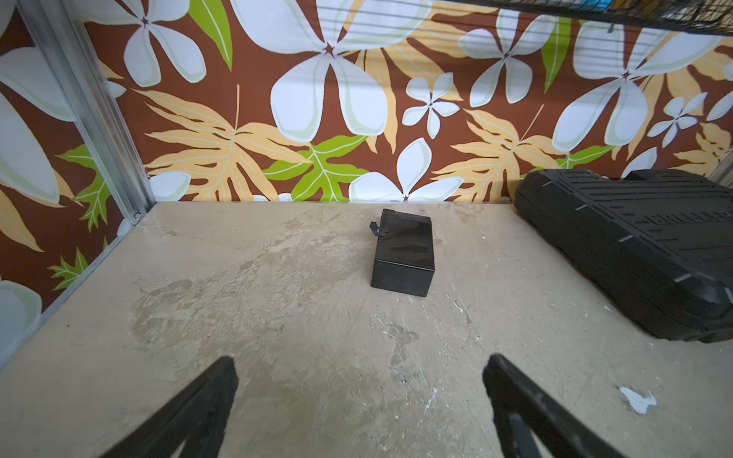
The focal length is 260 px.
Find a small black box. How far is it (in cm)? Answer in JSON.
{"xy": [403, 260], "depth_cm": 29.2}
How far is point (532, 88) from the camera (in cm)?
43.3
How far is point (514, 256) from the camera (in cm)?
38.4
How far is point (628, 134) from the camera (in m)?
0.507
